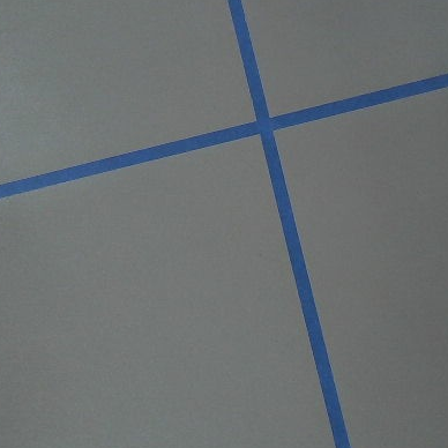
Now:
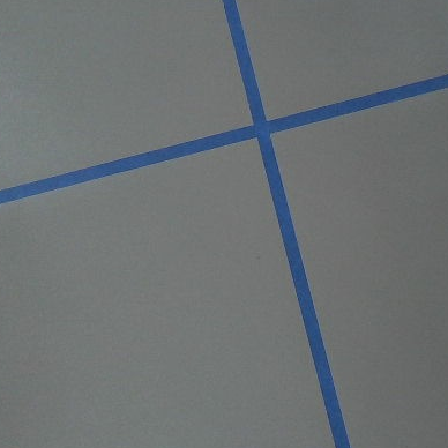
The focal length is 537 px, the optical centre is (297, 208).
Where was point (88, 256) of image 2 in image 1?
[89, 252]
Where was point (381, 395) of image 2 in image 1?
[381, 394]
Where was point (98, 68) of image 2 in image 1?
[101, 62]
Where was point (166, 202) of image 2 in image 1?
[168, 198]
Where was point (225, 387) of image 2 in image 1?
[225, 384]
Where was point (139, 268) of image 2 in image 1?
[140, 264]
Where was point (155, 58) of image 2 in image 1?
[158, 53]
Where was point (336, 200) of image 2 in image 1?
[339, 198]
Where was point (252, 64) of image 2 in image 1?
[256, 60]
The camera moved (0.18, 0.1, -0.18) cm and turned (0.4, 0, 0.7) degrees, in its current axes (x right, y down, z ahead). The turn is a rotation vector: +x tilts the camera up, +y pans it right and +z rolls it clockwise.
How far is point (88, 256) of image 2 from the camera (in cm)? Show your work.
In image 1: (89, 252)
Lens distortion: small
With the camera's turn undone = (89, 252) rotated by (-0.4, 0, -0.7) degrees = (89, 258)
Disparity in y = 258 − 256 = 2 px, too small to triangulate
Estimated depth ≈ 39.9 cm
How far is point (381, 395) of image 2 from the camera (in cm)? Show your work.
In image 1: (381, 394)
Lens distortion: small
With the camera's turn undone = (381, 394) rotated by (-0.4, 0, -0.7) degrees = (383, 397)
Disparity in x = 383 − 381 = 2 px, too small to triangulate
Estimated depth ≈ 38.2 cm
